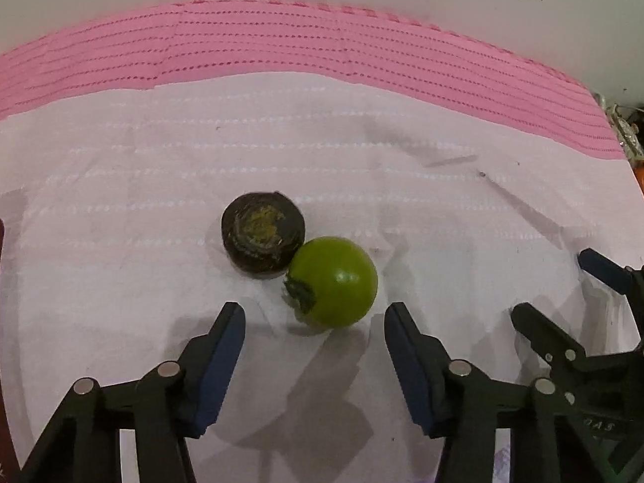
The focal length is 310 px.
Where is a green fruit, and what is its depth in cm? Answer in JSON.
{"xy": [330, 279], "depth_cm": 11.2}
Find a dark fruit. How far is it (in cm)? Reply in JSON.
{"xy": [261, 225], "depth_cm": 12.6}
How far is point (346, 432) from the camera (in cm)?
11.5
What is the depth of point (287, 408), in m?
0.12
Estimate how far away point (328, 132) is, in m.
0.18
